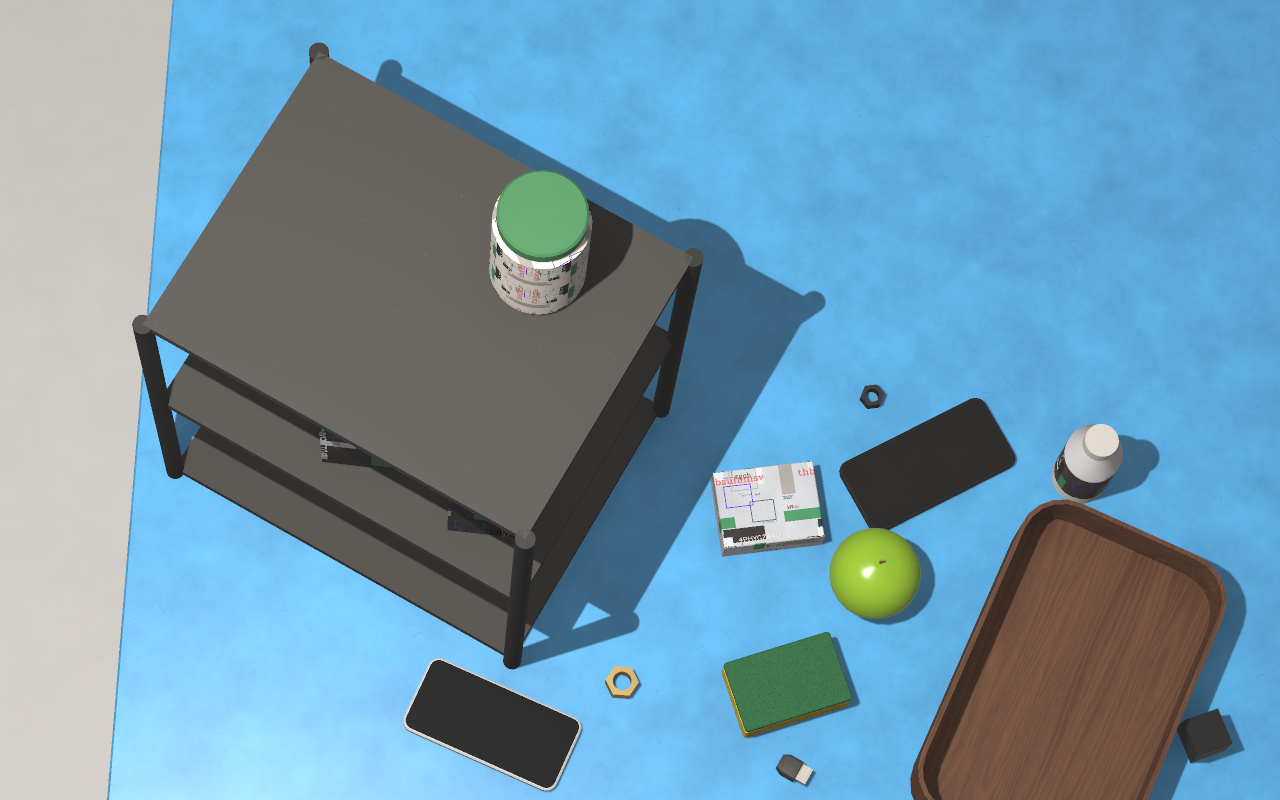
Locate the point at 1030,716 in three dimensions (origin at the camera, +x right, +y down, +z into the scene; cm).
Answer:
(34.7, 28.1, 321.7)

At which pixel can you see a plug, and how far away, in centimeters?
[793,769], 317.9 centimeters

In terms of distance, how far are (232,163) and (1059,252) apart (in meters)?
0.768

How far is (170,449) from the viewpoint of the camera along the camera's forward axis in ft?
10.342

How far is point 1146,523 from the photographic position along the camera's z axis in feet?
10.762

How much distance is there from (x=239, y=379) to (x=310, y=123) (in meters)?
0.222

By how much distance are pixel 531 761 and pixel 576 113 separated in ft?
2.021

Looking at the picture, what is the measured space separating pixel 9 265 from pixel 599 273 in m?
1.289

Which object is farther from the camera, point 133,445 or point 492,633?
point 133,445

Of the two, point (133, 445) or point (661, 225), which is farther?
point (133, 445)

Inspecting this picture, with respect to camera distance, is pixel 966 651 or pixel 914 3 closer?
pixel 966 651

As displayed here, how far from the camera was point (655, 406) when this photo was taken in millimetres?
3261

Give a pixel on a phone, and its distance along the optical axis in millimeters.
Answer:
(927, 465), 3276 millimeters

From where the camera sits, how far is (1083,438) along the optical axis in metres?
3.192

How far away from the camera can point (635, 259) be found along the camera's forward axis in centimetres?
289.3

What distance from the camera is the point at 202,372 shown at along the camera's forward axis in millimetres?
3052

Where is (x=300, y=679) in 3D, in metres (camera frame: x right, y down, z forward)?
(-0.299, 0.246, 3.191)

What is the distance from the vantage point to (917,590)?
3204 mm

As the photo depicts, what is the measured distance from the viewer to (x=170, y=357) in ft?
10.739
